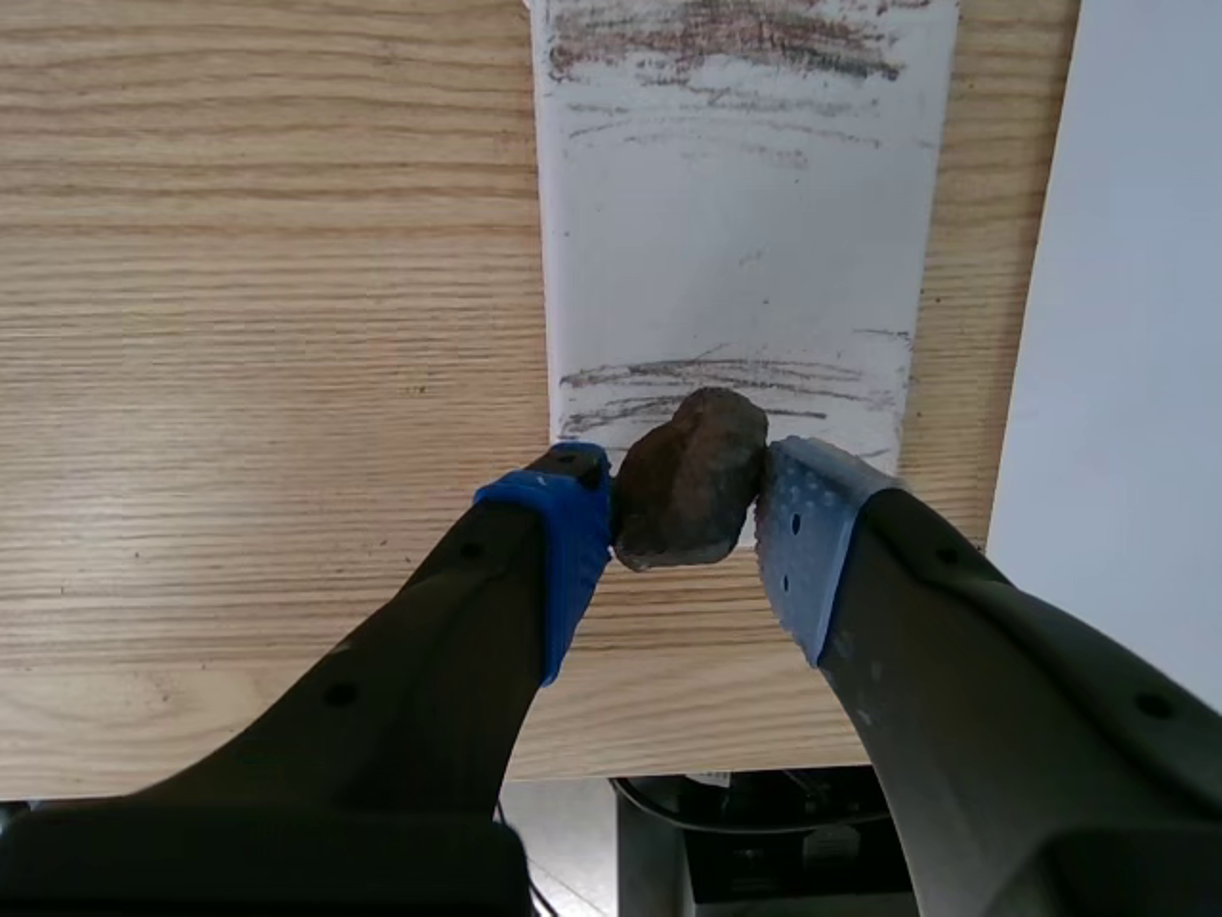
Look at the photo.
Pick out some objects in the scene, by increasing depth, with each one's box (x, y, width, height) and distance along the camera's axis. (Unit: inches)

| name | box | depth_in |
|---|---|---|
| white paper sheet | [531, 0, 426, 470] | 4.4 |
| white paper sheet | [989, 0, 233, 709] | 5.9 |

